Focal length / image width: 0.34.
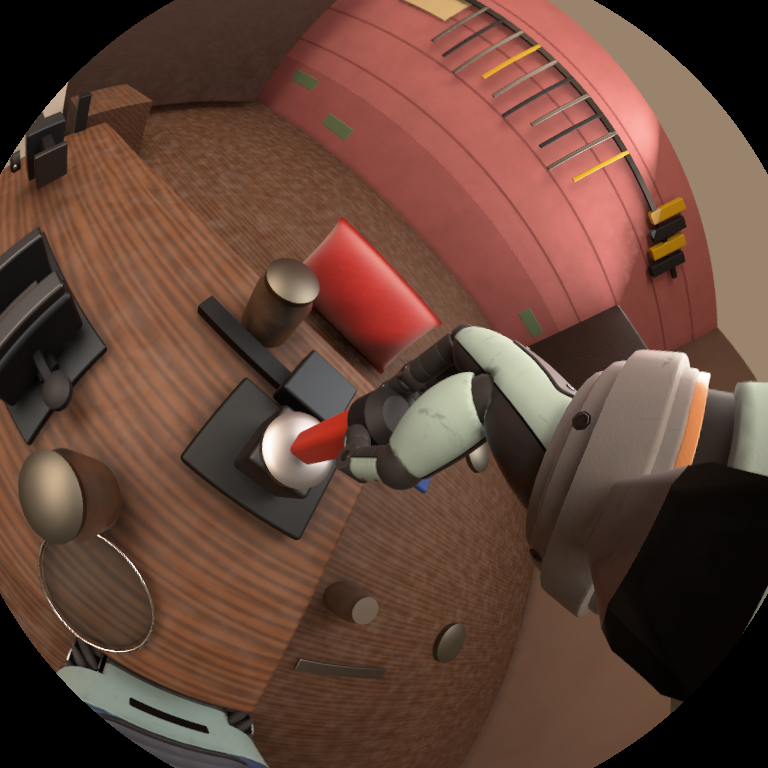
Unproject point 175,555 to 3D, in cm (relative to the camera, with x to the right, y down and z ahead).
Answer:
(-25.1, 20.6, 19.8)

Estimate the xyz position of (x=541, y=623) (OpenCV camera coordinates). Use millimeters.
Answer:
(905, 1376, 865)

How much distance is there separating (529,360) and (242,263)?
494mm

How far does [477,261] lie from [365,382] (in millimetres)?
1478

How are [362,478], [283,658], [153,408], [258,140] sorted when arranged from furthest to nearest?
[258,140], [283,658], [153,408], [362,478]

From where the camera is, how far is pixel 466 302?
1650mm

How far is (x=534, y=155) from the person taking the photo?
923 millimetres

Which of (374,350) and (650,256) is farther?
(650,256)

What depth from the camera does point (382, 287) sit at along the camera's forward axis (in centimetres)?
64.3

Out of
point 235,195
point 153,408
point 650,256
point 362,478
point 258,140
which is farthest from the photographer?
point 650,256

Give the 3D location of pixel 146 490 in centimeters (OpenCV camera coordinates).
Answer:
(-28.4, 12.7, 20.5)

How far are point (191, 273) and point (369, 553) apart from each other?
744mm

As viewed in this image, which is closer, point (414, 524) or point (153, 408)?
point (153, 408)

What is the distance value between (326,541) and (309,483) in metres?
0.191

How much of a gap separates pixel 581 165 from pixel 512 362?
6.007ft

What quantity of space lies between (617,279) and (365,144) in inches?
74.12

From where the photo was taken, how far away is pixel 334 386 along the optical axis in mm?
360

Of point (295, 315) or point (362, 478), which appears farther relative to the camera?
point (295, 315)

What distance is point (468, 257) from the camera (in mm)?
1555

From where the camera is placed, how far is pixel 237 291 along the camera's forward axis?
37.8 centimetres

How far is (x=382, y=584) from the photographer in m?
0.584

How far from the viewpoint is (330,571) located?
516 mm

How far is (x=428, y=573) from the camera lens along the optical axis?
2.284 ft
